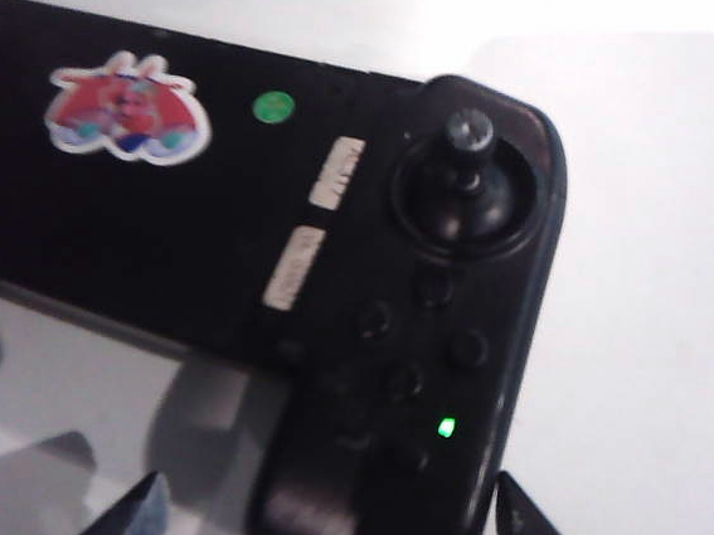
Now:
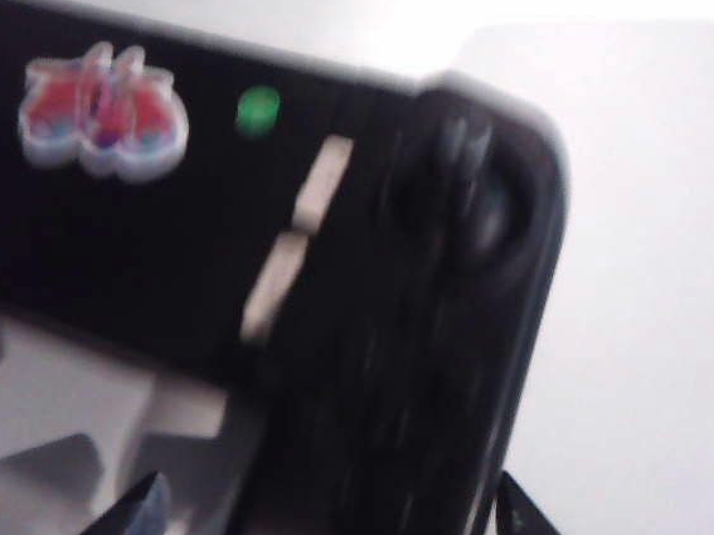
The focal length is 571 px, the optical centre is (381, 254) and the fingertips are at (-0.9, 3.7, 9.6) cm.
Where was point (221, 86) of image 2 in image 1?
[238, 92]
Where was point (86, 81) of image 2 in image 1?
[109, 89]
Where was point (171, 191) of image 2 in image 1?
[192, 183]
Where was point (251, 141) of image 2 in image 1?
[267, 139]
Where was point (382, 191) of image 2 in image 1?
[392, 187]
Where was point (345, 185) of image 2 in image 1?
[356, 182]
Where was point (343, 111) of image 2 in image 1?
[352, 114]
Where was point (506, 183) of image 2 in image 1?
[509, 174]
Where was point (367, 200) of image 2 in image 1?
[378, 194]
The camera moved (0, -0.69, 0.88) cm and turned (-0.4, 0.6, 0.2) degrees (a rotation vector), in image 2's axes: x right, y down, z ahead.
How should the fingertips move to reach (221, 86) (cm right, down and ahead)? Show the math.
Match in image 1: (238, 92)
Lens distortion: small
With the camera's turn undone = (238, 92) rotated by (0.4, -0.6, -0.2) degrees = (231, 88)
Disparity in x = 231 - 221 = 10 px
Pixels from centre = 231 - 381 = -150 px
Depth = (focal length * move right - pixels from centre * move ahead) / disparity = (571 * 0 - (-150) * 0.88) / 10 = (0 - (-132)) / 10 = 132 / 10 = 13.2 cm
Right of the camera = (x - centre x) * depth / focal length = (221 - 381) * 13.2 / 571 = -3.7 cm
Down from the camera = (y - centre y) * depth / focal length = (86 - 254) * 13.2 / 571 = -3.9 cm
From the fingertips = (right, down, depth) - fingertips = (-3.7, -3.9, 13.2) - (-0.9, 3.7, 9.6) = (-2.8, -7.6, 3.6) cm
Between the fingers? no
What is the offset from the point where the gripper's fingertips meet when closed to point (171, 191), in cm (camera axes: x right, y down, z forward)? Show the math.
Match in image 1: (192, 183)
Lens distortion: small
With the camera's turn undone = (192, 183) rotated by (0.4, -0.6, -0.2) degrees = (185, 179)
Disparity in x = 185 - 171 = 14 px
Pixels from centre = 185 - 381 = -196 px
Depth = (focal length * move right - pixels from centre * move ahead) / disparity = (571 * 0 - (-196) * 0.88) / 14 = (0 - (-172.48)) / 14 = 172.48 / 14 = 12.3 cm
Right of the camera = (x - centre x) * depth / focal length = (171 - 381) * 12.3 / 571 = -4.5 cm
Down from the camera = (y - centre y) * depth / focal length = (191 - 254) * 12.3 / 571 = -1.4 cm
From the fingertips = (right, down, depth) - fingertips = (-4.5, -1.4, 12.3) - (-0.9, 3.7, 9.6) = (-3.6, -5.1, 2.7) cm
Between the fingers? no
